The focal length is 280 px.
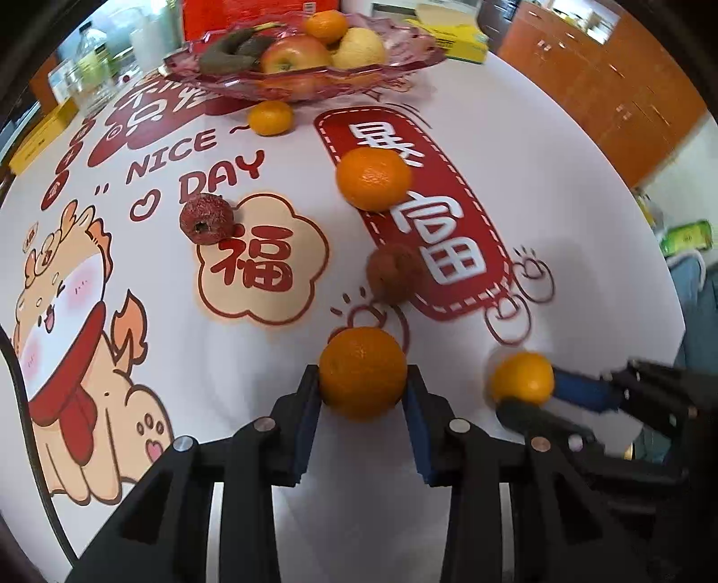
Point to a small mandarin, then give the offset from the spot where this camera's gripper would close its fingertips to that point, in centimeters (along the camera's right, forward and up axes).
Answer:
[270, 118], offset (-6.5, 3.5, 17.5)

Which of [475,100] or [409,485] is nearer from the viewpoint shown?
[409,485]

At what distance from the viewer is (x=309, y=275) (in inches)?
5.87

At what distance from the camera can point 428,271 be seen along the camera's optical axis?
159mm

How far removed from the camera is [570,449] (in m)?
0.074

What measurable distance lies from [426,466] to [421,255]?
0.123 m

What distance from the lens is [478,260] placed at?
0.167m

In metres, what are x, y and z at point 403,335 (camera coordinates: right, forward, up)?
(0.025, 0.145, -0.016)

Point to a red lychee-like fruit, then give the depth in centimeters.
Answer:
(206, 219), 12.9 centimeters

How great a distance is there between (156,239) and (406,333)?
171 mm

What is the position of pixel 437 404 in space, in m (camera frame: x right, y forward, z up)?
(0.027, 0.087, -0.034)

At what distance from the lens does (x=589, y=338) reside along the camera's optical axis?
162mm

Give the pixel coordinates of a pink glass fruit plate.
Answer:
(404,58)

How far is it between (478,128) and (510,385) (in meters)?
0.255

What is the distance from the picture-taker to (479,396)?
0.454 feet

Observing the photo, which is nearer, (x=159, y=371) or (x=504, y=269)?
(x=159, y=371)

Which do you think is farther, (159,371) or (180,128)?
(180,128)

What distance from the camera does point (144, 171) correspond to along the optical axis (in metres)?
0.163

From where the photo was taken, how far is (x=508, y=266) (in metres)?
0.169

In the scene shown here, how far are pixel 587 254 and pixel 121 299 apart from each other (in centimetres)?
37.6

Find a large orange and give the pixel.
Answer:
(362, 372)
